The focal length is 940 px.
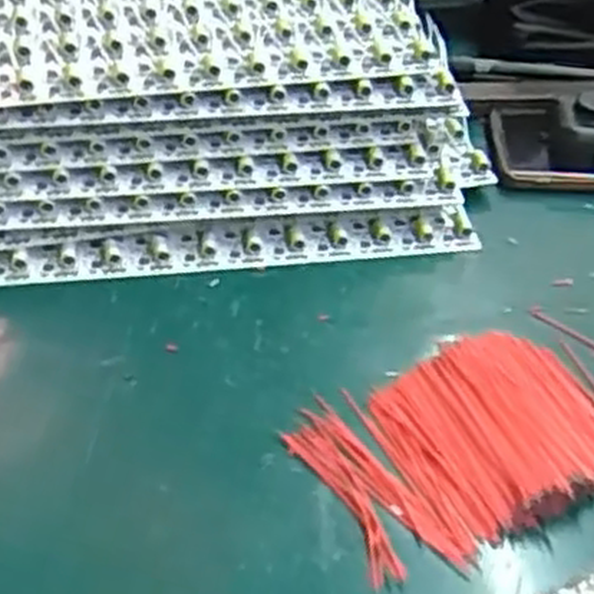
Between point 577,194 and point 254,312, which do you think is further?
point 577,194

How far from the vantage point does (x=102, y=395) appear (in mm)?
406

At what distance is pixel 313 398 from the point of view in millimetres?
403

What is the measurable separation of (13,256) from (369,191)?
17.8 cm

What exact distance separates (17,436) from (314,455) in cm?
12.3

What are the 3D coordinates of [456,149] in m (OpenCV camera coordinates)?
(0.092, -0.084, 0.536)

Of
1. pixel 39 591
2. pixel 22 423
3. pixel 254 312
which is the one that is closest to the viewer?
pixel 39 591

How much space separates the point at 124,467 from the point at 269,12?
28.0 cm

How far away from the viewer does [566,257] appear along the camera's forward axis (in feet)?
1.57

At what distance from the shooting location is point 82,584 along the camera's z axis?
336 millimetres

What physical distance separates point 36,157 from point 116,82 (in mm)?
54

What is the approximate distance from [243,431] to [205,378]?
0.117ft

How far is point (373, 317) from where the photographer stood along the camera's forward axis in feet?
1.46

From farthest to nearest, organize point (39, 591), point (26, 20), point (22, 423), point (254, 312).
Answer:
point (26, 20) > point (254, 312) > point (22, 423) > point (39, 591)

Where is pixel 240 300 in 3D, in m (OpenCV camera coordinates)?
(-0.027, 0.002, 0.455)

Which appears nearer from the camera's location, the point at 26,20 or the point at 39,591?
the point at 39,591

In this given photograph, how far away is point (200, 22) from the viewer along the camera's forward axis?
0.52 metres

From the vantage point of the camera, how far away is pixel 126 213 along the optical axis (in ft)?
1.54

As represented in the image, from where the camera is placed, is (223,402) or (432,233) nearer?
(223,402)

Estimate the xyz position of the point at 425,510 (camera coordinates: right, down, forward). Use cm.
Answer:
(5.0, 8.3, 35.9)

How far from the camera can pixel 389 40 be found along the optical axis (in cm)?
51.1

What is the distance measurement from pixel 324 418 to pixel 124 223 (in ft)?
0.49

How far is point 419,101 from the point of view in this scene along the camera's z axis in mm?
490
